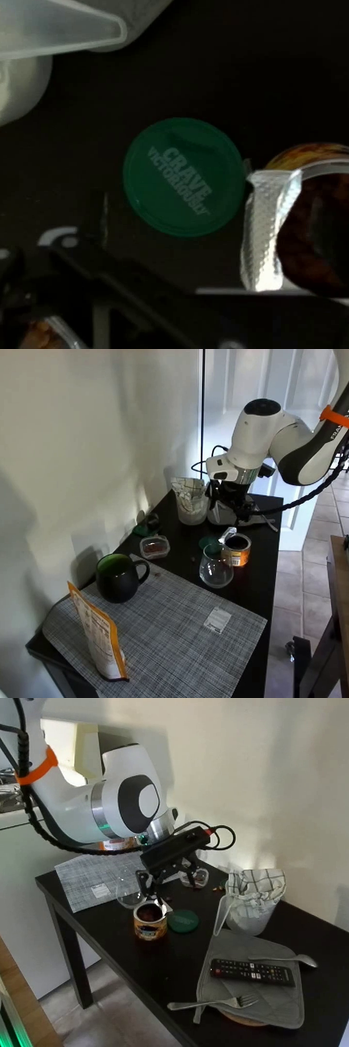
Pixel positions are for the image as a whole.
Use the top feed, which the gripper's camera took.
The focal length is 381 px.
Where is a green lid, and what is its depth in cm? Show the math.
Position in the image: (183, 177)
Opposite edges: (122, 170), (244, 184)
Span in pixels = √((244 - 122)² + (184 - 170)²) = 123 px
Physical span ≈ 8.7 cm
Depth = focal length × physical span / span in pixels = 381 × 8.7 / 123 = 26.9 cm
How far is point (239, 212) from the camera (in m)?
0.27
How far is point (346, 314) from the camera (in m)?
0.08
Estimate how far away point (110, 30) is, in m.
0.23
